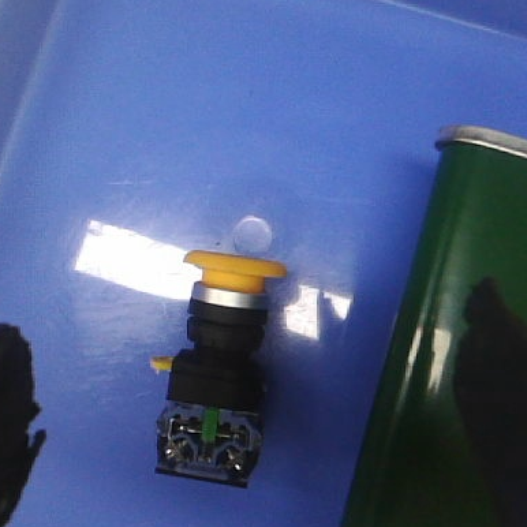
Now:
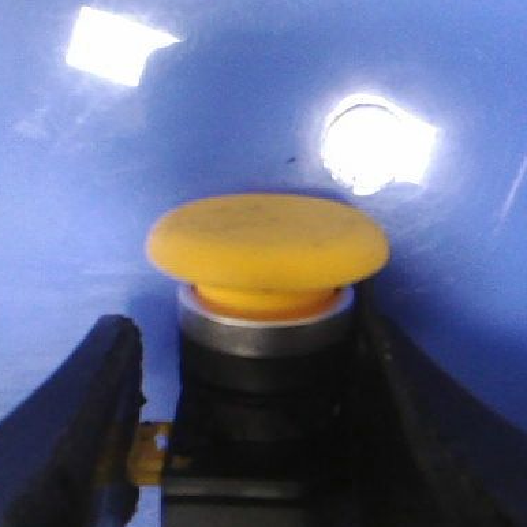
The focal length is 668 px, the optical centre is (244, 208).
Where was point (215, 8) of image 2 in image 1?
[181, 177]
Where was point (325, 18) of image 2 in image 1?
[230, 180]
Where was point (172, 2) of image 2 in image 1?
[163, 175]
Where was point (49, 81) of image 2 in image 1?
[106, 211]
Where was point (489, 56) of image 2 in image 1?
[303, 194]
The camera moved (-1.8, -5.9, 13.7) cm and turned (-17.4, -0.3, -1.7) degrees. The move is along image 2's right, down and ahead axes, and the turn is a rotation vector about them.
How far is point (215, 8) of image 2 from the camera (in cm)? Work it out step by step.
Match in image 1: (181, 177)
Lens distortion: small
Corrected for the turn = (181, 177) rotated by (17.4, 0.3, 1.7) degrees = (185, -38)
Parallax in y = -38 − 8 = -46 px
Pixels from centre = -38 − 208 = -246 px
Depth = (focal length × move down − pixels from centre × move ahead) / parallax = (668 × (-5.9) − (-246) × 13.7) / (-46) = (-3941.2 − (-3370.2)) / (-46) = -571 / (-46) = 12.4 cm
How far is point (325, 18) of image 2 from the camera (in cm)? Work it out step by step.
Match in image 1: (230, 180)
Lens distortion: small
Corrected for the turn = (230, 180) rotated by (17.4, 0.3, 1.7) degrees = (237, -33)
Parallax in x = 237 − 325 = -88 px
Pixels from centre = 237 − 244 = -7 px
Depth = (focal length × move right − pixels from centre × move ahead) / parallax = (668 × (-1.8) − (-7) × 13.7) / (-88) = (-1202.4 − (-95.9)) / (-88) = -1106.5 / (-88) = 12.6 cm
